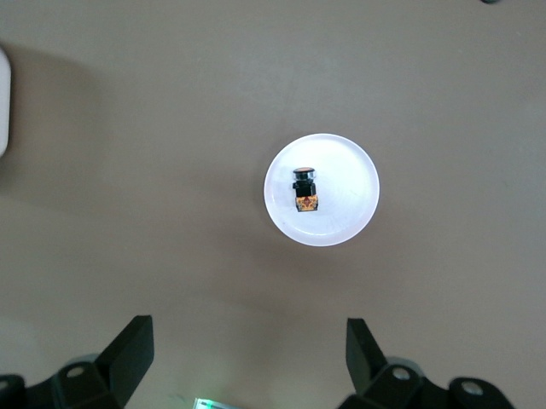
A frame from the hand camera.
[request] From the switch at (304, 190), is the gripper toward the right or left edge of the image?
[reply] left
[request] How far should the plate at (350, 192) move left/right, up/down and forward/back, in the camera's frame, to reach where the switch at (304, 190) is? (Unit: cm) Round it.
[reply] left by 8, up by 0, back by 2
